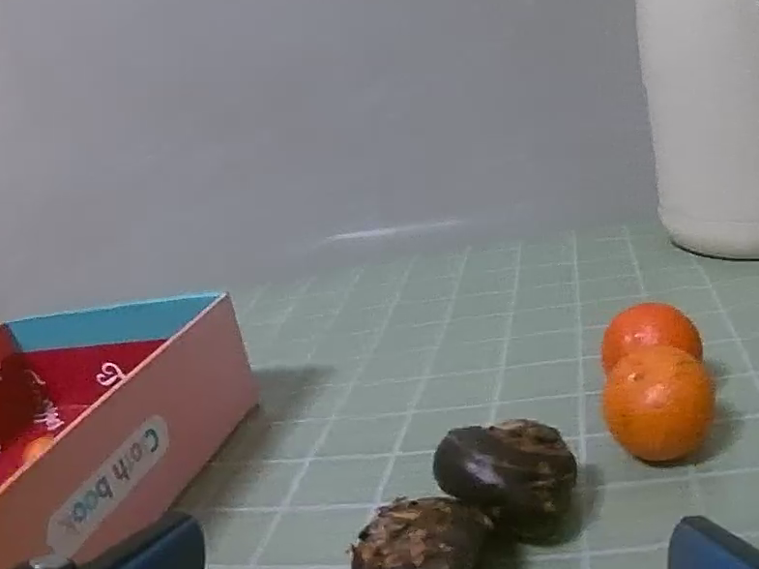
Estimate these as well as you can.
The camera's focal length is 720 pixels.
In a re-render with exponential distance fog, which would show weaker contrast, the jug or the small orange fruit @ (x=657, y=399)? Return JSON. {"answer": "the jug"}
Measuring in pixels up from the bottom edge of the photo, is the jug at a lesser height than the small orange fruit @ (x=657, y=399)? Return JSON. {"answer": "no"}
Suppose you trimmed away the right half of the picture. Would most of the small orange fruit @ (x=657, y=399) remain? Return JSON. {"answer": "no"}
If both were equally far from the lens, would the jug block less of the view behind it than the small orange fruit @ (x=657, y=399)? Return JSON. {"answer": "no"}
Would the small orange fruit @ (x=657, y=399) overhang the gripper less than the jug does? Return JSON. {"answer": "yes"}
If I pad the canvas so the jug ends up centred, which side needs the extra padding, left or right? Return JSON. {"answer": "right"}
